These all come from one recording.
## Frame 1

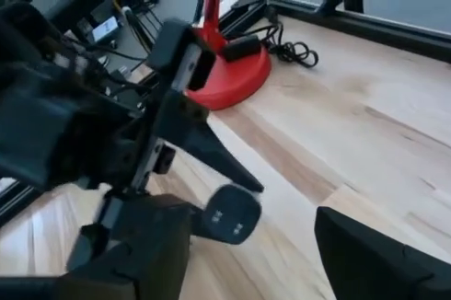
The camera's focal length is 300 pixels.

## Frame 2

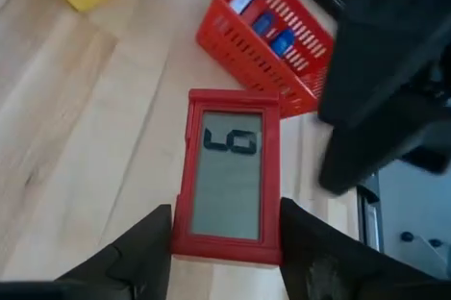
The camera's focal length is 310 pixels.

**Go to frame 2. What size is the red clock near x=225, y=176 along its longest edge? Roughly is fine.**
0.06m

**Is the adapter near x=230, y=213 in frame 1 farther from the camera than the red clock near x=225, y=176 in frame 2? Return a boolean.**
true

